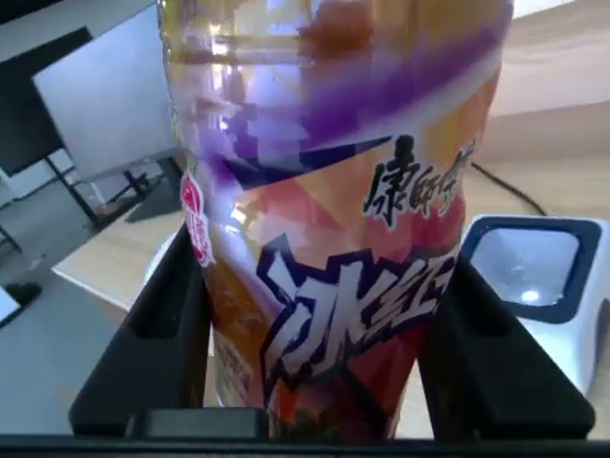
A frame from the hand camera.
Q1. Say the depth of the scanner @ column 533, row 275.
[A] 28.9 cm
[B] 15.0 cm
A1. [A]

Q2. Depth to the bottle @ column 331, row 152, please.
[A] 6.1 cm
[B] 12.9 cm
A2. [A]

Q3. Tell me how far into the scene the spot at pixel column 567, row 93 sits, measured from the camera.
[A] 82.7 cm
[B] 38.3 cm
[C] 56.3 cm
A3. [C]

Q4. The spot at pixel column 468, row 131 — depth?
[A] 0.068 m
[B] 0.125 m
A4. [A]

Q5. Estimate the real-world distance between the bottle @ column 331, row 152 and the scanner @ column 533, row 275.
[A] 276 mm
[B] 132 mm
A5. [A]

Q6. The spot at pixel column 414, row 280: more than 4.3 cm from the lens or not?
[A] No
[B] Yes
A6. [B]

